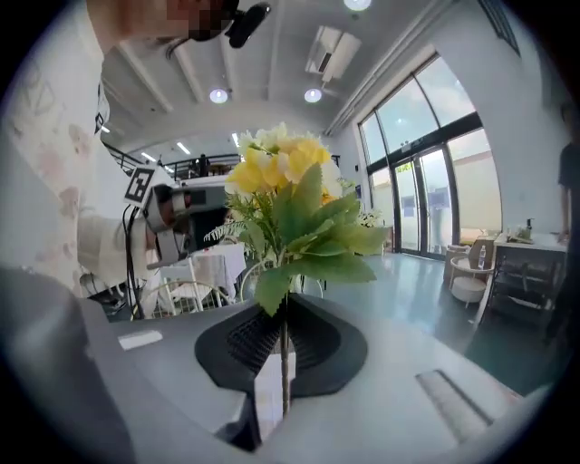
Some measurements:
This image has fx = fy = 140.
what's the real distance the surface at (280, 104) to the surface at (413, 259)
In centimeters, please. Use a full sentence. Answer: The surface at (280, 104) and the surface at (413, 259) sit about 656.5 cm from each other.
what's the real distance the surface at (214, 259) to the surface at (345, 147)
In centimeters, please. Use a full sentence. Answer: The surface at (214, 259) and the surface at (345, 147) sit about 518.3 cm from each other.
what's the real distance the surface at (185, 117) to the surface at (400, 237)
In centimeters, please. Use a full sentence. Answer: The surface at (185, 117) and the surface at (400, 237) sit about 846.6 cm from each other.
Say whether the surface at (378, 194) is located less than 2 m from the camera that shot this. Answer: no
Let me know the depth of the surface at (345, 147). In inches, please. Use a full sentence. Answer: In camera coordinates, the surface at (345, 147) has a depth of 167.4 in.
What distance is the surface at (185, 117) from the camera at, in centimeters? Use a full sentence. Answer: Looking through the camera, the surface at (185, 117) is about 375.0 cm away.
